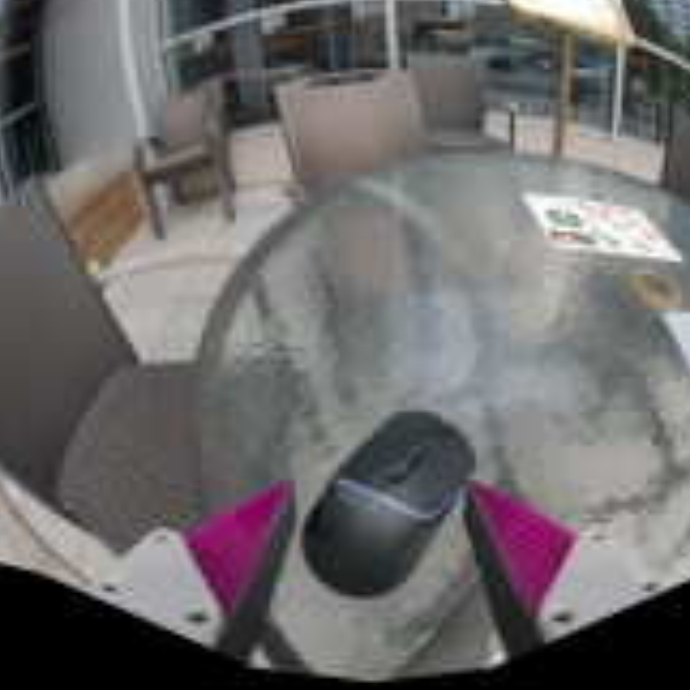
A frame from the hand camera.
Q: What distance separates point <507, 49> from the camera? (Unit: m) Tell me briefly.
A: Looking through the camera, point <507, 49> is about 1.936 m away.
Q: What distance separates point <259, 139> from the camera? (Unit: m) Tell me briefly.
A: Looking through the camera, point <259, 139> is about 2.468 m away.
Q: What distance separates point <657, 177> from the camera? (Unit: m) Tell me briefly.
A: Looking through the camera, point <657, 177> is about 2.104 m away.
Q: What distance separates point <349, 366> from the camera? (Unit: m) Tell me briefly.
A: Looking through the camera, point <349, 366> is about 0.283 m away.
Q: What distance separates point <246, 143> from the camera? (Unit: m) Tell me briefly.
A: Looking through the camera, point <246, 143> is about 2.489 m away.
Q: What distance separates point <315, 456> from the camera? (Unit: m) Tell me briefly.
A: Looking through the camera, point <315, 456> is about 0.233 m away.
